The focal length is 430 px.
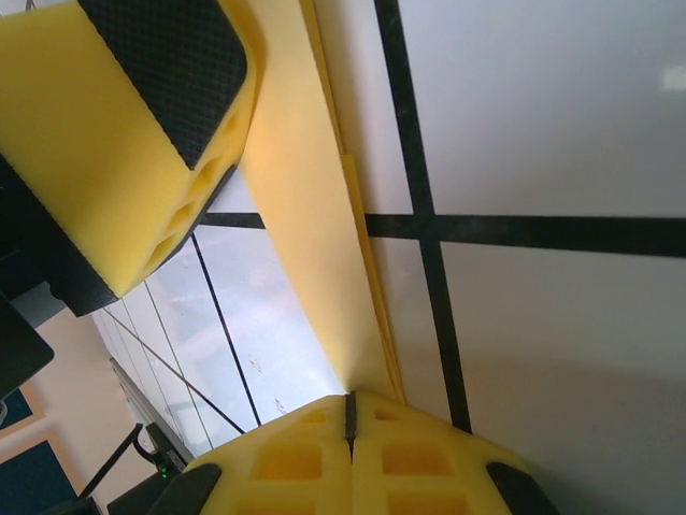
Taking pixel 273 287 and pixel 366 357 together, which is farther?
pixel 273 287

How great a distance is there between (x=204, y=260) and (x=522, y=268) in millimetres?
112

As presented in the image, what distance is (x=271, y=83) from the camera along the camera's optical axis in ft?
0.23

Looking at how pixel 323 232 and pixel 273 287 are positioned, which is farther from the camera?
pixel 273 287

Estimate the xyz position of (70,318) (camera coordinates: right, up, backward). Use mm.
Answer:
(-378, -85, -582)

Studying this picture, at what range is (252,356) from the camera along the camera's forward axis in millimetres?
141

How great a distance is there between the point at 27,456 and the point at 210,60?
72.0 cm

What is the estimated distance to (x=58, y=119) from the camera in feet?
0.22

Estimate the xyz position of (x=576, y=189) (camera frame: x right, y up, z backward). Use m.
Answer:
(0.025, 0.007, -0.045)

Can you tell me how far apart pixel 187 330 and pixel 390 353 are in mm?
142

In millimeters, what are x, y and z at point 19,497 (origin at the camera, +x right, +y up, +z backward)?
(-441, -327, -572)

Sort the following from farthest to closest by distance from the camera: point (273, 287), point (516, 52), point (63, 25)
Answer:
point (273, 287)
point (63, 25)
point (516, 52)

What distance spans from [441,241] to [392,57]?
0.084ft

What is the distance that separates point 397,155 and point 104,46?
48 mm

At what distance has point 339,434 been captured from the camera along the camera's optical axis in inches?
2.79

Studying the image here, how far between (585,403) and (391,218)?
0.04 meters

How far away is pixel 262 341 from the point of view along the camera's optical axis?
0.13 meters

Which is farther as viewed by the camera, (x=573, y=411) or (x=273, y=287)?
(x=273, y=287)

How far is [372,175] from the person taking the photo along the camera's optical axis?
67mm

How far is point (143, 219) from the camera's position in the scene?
3.12 inches

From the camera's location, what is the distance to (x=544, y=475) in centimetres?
6.3

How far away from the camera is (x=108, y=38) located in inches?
2.54

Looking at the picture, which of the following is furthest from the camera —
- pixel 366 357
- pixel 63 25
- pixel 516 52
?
pixel 366 357
